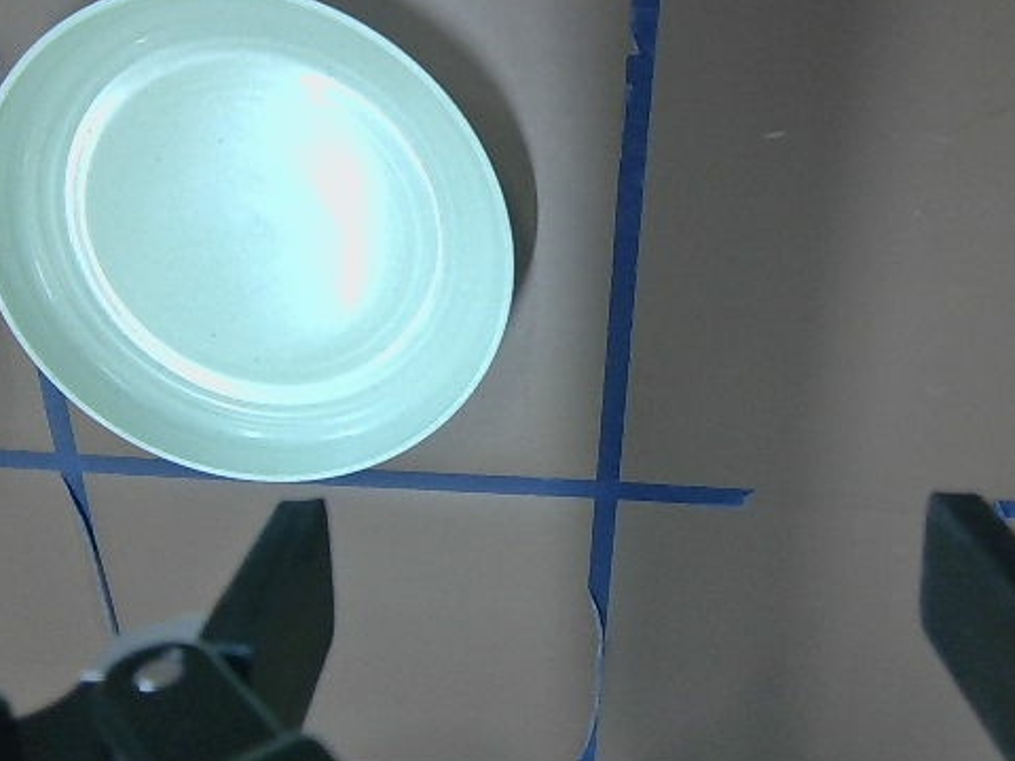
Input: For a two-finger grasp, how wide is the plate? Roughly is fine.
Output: The plate has a width of 0.19 meters.
